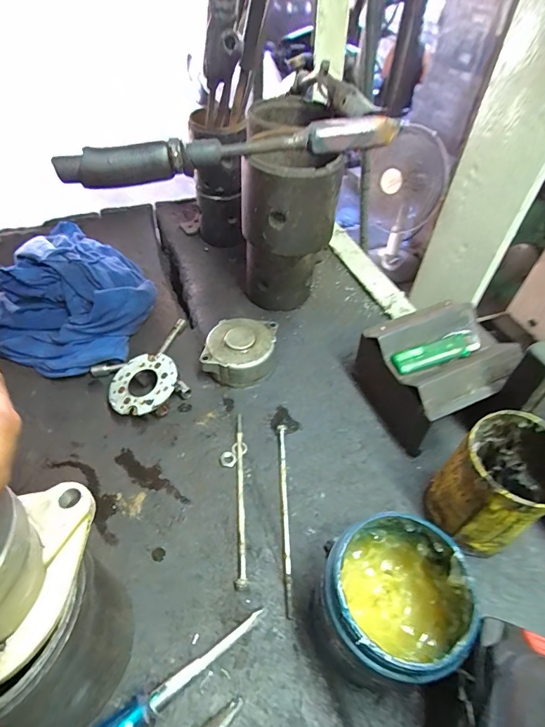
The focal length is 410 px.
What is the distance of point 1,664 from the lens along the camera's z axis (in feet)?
0.639

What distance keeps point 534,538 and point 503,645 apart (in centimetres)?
17.4

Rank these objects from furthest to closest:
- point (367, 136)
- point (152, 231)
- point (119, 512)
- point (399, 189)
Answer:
1. point (399, 189)
2. point (152, 231)
3. point (119, 512)
4. point (367, 136)

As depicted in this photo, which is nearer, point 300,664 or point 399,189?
point 300,664

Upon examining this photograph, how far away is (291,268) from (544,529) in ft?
1.220

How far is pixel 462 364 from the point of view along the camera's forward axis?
381mm

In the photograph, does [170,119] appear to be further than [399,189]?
No

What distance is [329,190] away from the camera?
339mm

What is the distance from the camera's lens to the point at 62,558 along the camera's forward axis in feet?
0.745

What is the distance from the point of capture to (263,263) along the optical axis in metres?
0.504

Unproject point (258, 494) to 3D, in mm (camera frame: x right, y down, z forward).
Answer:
(-13, 124, 387)

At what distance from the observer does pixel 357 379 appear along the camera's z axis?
470mm

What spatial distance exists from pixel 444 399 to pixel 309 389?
0.498 feet

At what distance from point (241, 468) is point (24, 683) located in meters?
0.226

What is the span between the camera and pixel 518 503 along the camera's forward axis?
0.270m

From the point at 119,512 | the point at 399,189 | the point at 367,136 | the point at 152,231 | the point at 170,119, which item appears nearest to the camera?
the point at 367,136

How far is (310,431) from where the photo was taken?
43.3cm

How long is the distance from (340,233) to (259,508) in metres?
0.459

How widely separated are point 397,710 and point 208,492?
0.214 metres

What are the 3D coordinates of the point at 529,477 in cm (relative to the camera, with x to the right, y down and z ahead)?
(20.9, 9.3, 33.1)

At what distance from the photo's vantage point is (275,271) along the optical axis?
19.98 inches

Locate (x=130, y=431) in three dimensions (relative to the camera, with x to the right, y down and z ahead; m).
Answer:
(-0.152, 0.073, 0.436)

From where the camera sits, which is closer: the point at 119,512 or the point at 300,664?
the point at 300,664
